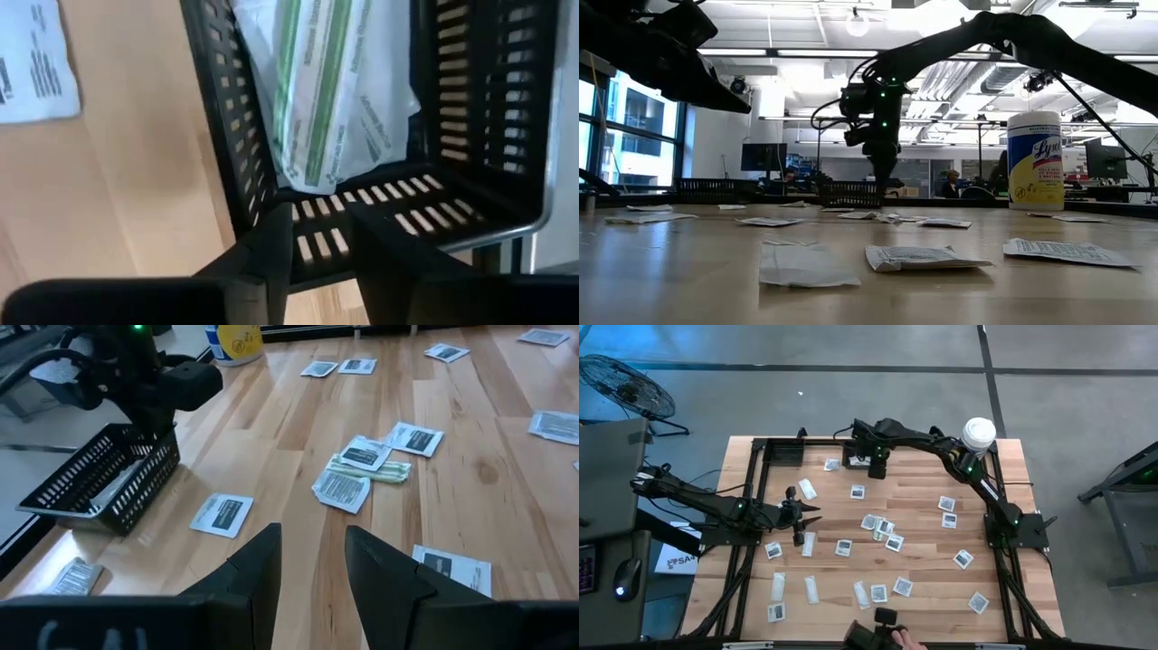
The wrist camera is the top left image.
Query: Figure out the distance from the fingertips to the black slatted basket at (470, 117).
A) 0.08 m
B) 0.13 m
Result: A
